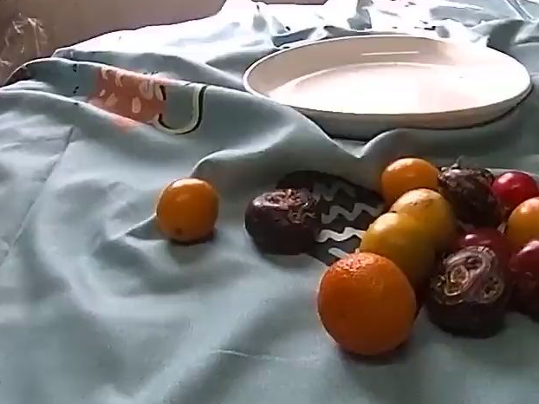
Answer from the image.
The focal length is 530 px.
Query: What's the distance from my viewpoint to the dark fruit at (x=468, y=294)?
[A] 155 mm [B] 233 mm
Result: B
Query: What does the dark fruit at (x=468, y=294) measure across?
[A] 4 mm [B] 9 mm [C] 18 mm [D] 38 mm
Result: D
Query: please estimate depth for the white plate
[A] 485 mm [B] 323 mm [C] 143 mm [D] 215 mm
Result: A
